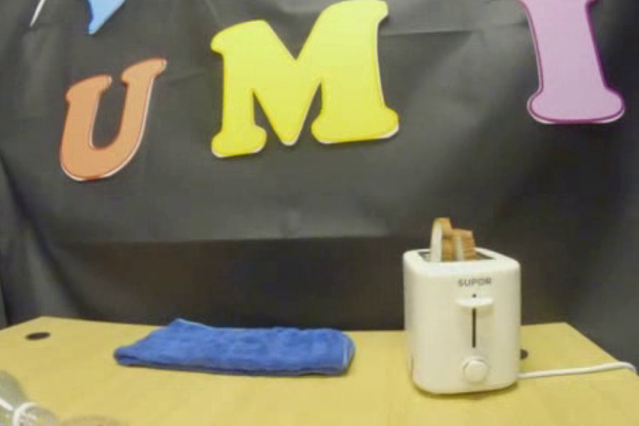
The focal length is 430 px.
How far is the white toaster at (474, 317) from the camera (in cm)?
47.1
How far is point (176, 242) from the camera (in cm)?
76.1
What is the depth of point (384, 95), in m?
0.667
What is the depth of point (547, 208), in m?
0.625
